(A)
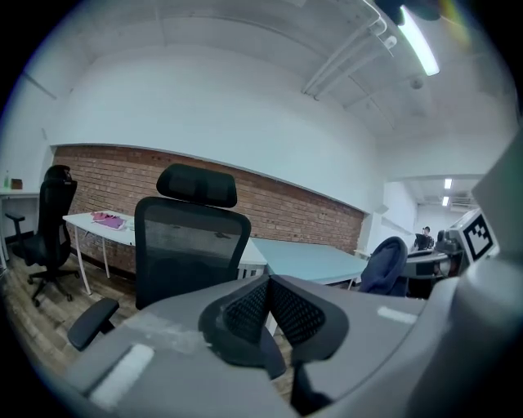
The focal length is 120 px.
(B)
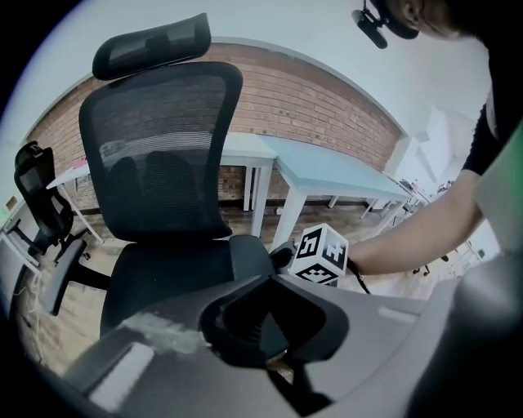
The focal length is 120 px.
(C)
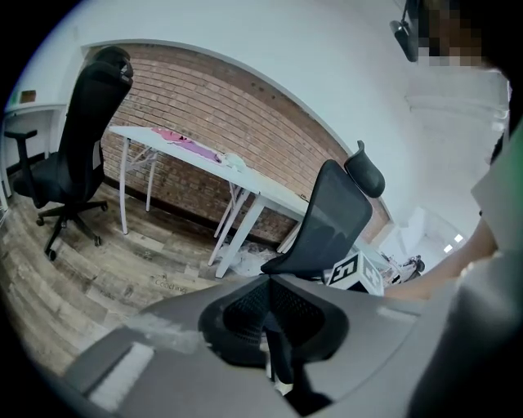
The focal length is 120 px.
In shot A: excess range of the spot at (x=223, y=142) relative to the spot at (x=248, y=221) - 43.8 centimeters
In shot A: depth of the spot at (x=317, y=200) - 156.8 centimeters
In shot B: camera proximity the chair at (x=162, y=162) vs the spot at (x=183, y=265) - The chair at (x=162, y=162)
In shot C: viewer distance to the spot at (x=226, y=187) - 109.8 centimeters
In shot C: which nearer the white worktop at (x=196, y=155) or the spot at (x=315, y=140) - The white worktop at (x=196, y=155)
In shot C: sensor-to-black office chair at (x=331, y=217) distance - 50.8 centimeters
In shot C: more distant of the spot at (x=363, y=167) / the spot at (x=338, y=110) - The spot at (x=338, y=110)
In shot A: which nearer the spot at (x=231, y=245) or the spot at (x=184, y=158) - The spot at (x=231, y=245)
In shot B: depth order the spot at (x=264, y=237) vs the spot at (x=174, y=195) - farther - The spot at (x=264, y=237)
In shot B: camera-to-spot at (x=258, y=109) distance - 77.0 centimeters
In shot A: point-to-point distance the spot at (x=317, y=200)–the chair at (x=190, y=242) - 152.2 centimeters
